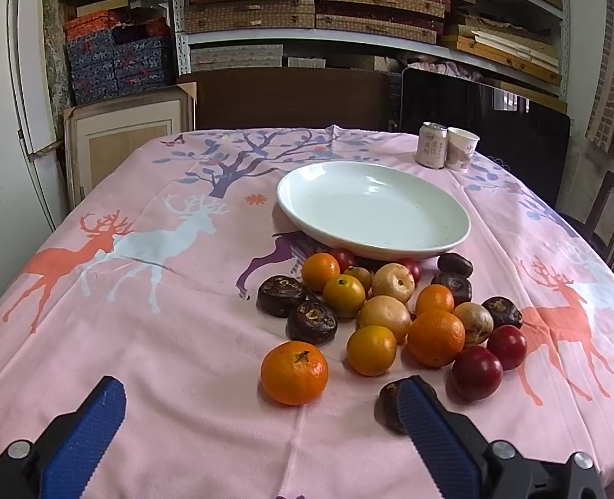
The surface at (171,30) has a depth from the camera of 1.143 meters.
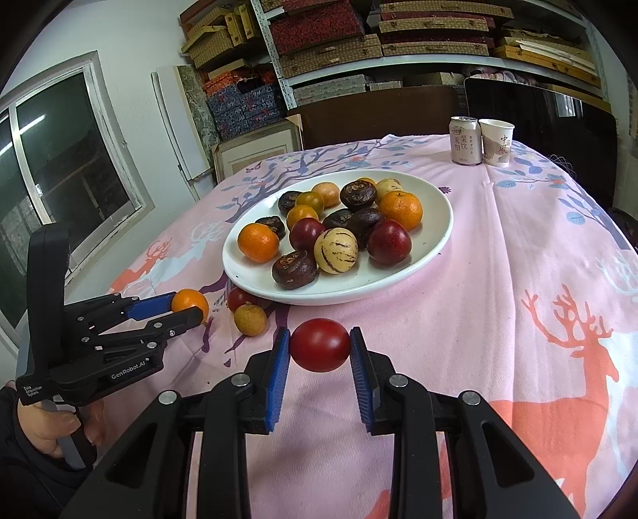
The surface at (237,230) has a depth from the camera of 0.296 meters.
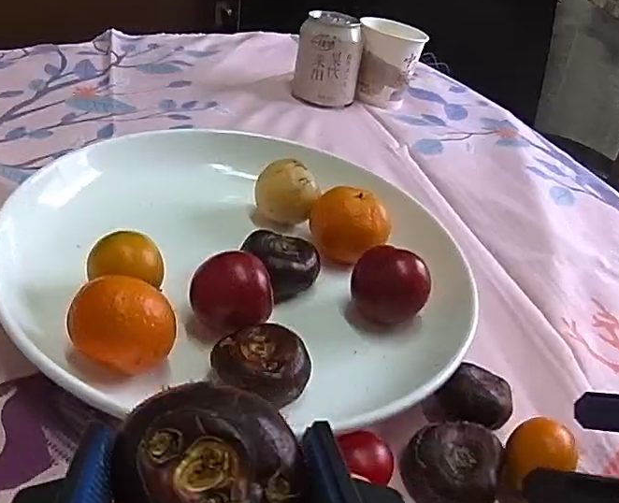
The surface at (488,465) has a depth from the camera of 0.221 meters.
